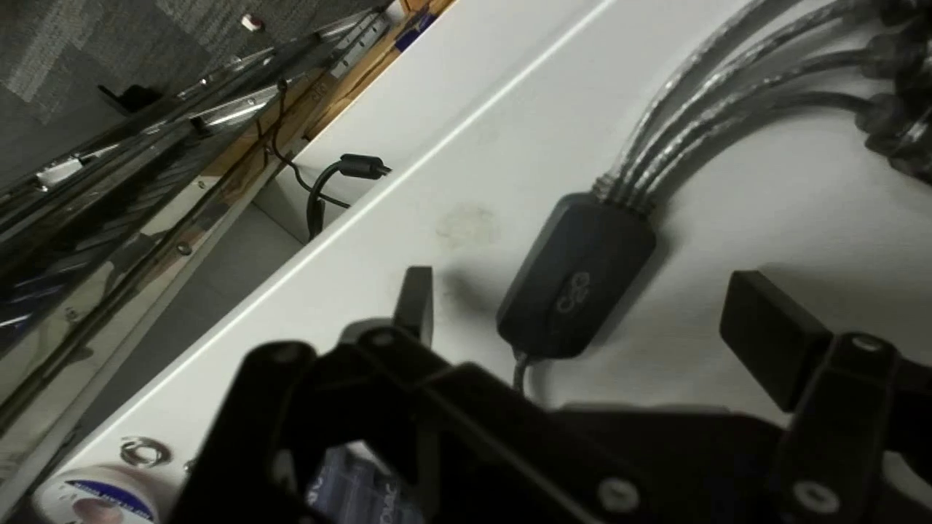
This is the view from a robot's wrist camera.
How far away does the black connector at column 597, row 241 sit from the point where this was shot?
144 millimetres

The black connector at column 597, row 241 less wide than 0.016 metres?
nope

